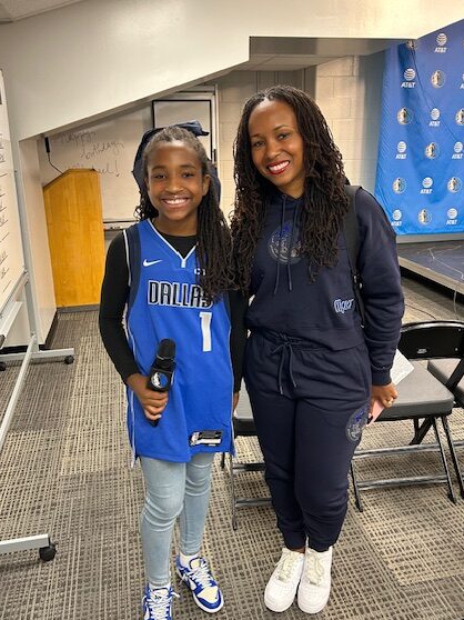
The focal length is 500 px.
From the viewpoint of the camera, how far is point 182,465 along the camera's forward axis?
1.35 meters

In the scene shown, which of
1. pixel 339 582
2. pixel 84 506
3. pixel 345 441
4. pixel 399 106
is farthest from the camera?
pixel 399 106

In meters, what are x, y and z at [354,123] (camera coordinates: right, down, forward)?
(1.27, -1.93, 5.18)

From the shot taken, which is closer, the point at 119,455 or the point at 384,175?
the point at 119,455

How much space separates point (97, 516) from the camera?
2040 millimetres

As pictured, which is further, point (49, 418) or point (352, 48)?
point (352, 48)

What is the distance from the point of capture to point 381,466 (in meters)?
2.37

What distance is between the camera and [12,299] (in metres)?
2.63

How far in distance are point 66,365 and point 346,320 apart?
264 cm

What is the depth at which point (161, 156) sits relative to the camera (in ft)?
3.89

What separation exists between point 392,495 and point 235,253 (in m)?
1.45

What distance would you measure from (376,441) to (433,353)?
616 mm

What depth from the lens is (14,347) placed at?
363 cm

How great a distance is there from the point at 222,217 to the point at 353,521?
139 cm

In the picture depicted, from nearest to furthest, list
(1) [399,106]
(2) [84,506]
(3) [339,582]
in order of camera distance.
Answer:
(3) [339,582] < (2) [84,506] < (1) [399,106]

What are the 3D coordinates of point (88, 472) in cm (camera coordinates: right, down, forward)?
(-67, 75, 232)

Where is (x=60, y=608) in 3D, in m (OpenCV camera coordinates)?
(-0.56, 0.98, 1.64)

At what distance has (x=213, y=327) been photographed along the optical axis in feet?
4.22

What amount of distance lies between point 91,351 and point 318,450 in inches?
105

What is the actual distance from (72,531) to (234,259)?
135cm

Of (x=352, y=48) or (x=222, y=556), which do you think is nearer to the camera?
(x=222, y=556)

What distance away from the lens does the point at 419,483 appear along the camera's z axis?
7.29 feet

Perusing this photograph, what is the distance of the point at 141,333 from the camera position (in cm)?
126
